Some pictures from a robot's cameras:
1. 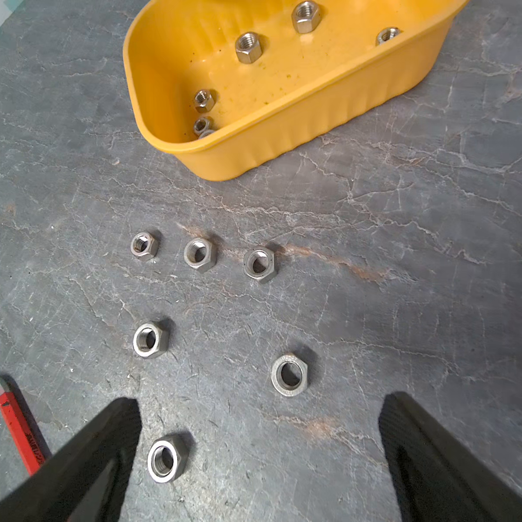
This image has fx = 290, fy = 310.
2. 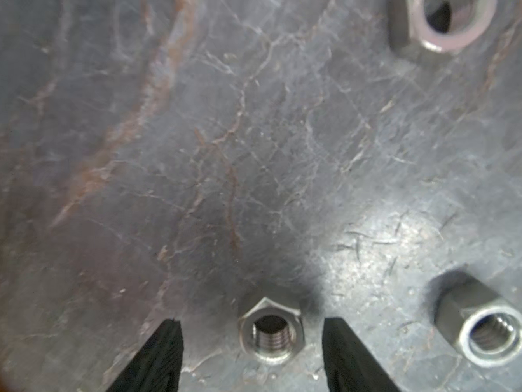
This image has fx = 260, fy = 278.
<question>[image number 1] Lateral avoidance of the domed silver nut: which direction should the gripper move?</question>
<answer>right</answer>
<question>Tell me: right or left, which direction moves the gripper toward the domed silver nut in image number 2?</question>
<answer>right</answer>
